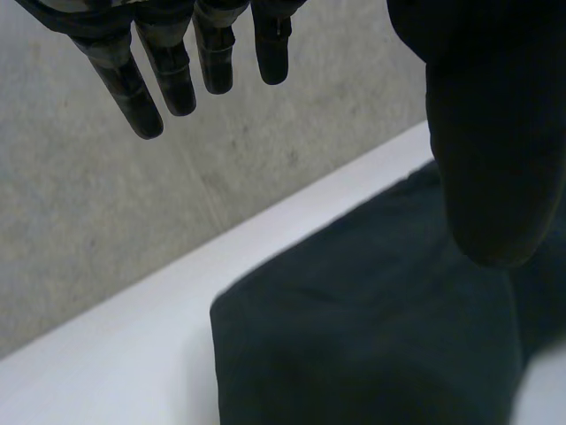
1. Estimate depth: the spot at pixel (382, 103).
About 34.2 inches
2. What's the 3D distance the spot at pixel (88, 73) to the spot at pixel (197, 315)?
About 17.3 inches
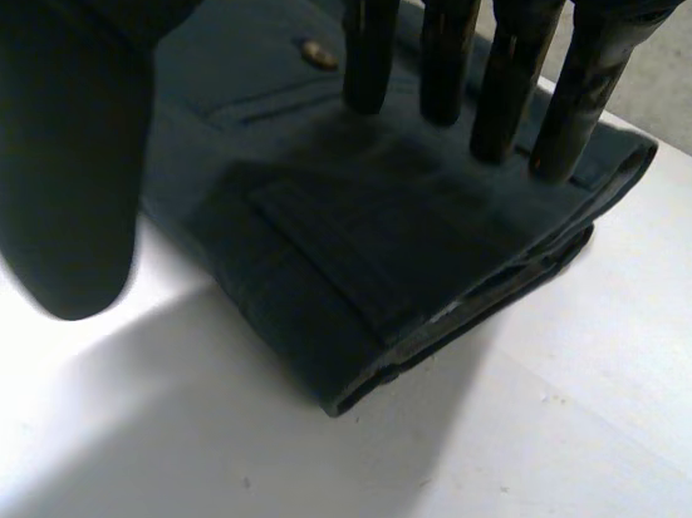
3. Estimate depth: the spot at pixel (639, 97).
About 23.3 inches
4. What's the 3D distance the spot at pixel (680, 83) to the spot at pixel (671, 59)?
About 1.2 inches
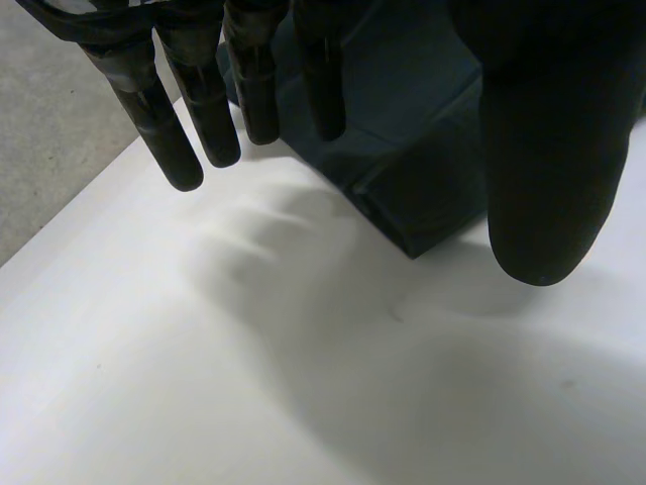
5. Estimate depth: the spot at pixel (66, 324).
About 10.6 inches
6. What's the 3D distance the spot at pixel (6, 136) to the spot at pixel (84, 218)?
About 6.1 inches
